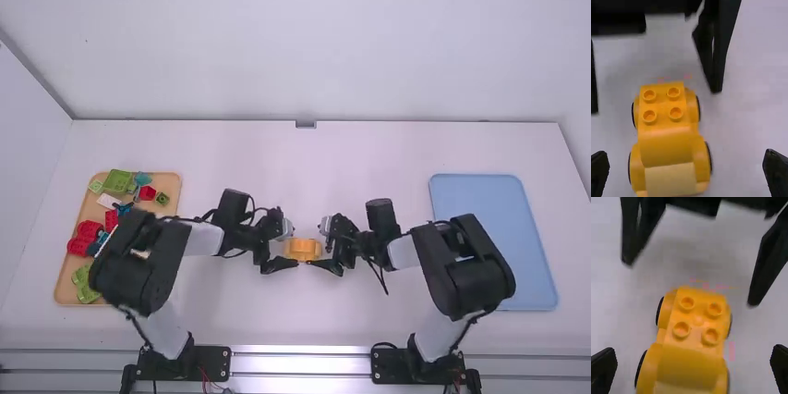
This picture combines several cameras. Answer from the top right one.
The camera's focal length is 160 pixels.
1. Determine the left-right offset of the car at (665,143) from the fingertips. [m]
Probably 0.012 m to the left.
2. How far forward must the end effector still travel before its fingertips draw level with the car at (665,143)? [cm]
Close to 0.7 cm.
